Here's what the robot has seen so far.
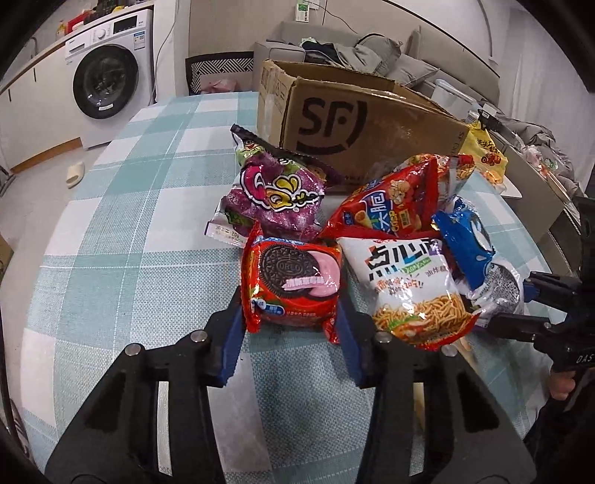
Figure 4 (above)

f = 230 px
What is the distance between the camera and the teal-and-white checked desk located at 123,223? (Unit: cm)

19.5

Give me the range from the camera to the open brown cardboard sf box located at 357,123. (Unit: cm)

19.1

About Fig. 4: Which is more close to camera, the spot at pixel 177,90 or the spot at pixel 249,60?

spot at pixel 177,90

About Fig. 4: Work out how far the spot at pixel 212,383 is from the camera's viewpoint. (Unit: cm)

6.0

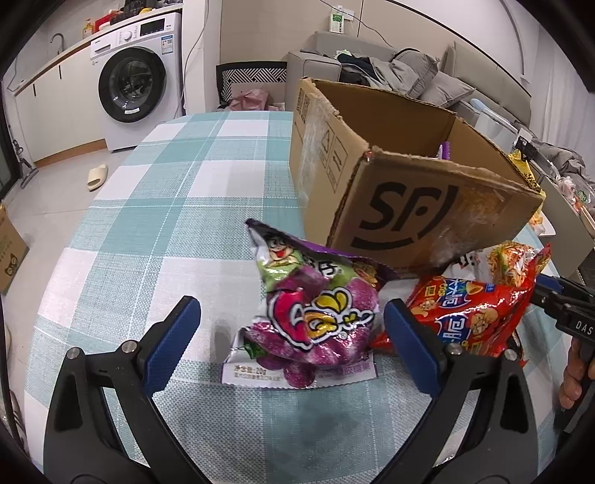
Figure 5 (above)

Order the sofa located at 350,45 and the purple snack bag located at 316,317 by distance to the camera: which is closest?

purple snack bag

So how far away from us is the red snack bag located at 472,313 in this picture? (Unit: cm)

9.5

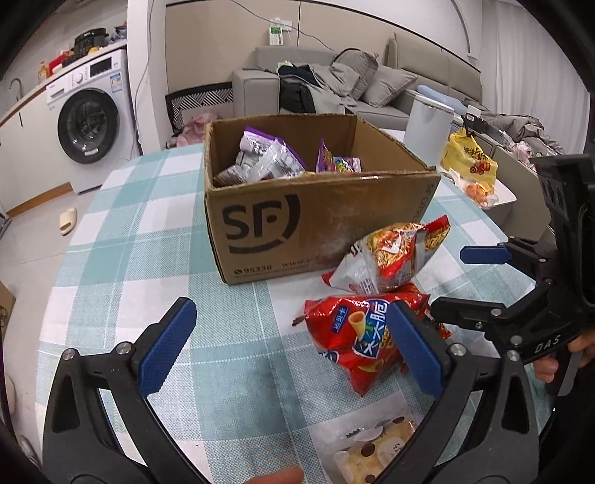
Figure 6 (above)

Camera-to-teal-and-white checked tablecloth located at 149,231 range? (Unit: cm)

29.3

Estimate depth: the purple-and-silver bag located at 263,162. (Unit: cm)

22.9

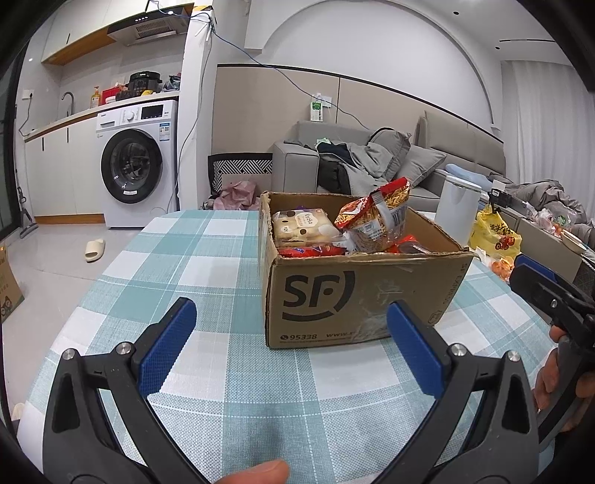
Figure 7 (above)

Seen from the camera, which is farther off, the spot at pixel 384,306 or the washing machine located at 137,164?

washing machine located at 137,164

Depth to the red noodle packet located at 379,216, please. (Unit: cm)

20.5

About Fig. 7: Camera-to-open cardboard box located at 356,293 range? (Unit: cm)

20.1

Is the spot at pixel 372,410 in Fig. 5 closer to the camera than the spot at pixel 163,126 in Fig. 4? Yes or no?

Yes.

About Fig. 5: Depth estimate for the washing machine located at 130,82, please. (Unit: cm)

100.6

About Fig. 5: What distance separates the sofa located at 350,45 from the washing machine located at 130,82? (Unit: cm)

167.4

